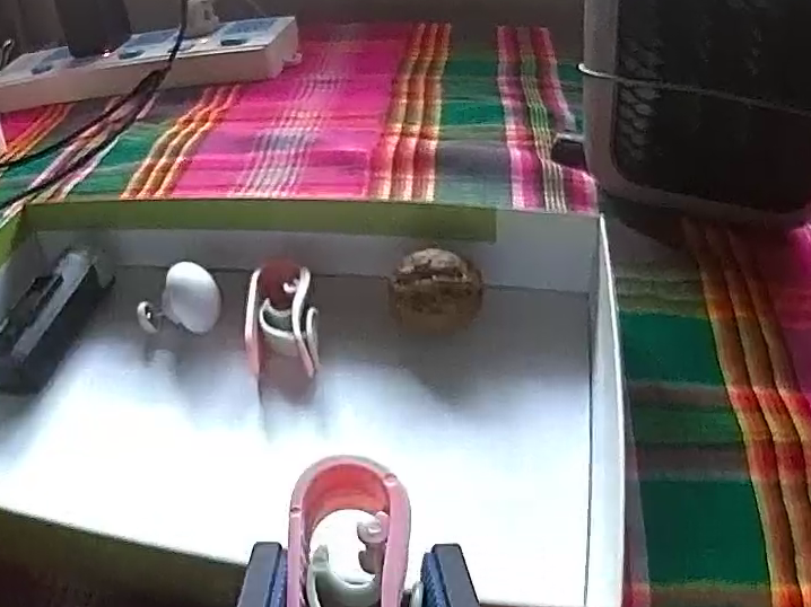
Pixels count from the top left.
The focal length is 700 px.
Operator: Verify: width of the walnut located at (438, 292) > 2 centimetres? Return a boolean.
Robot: true
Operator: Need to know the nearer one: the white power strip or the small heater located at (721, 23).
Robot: small heater
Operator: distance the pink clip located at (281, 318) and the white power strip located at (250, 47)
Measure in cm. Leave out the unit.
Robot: 28.1
